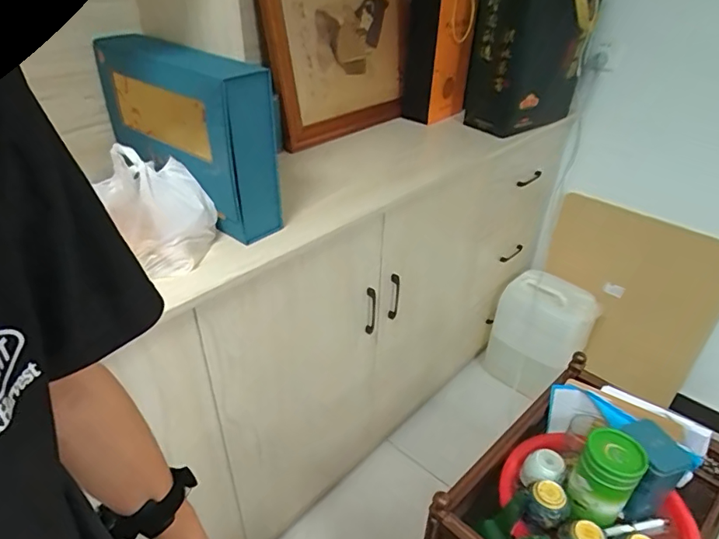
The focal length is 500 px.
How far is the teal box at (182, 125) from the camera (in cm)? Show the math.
Edge pixels: (241, 61), (241, 242)
True size ≈ 30.1 cm
Size in pixels = 242 − 61 = 181 px
Depth = focal length × true size / size in pixels = 500 × 30.1 / 181 = 83.1 cm
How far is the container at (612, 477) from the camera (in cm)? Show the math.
Edge pixels: (619, 429), (573, 518)
True size ≈ 15.0 cm
Size in pixels = √((619 − 573)² + (518 − 429)²) = 100 px
Depth = focal length × true size / size in pixels = 500 × 15.0 / 100 = 75.0 cm
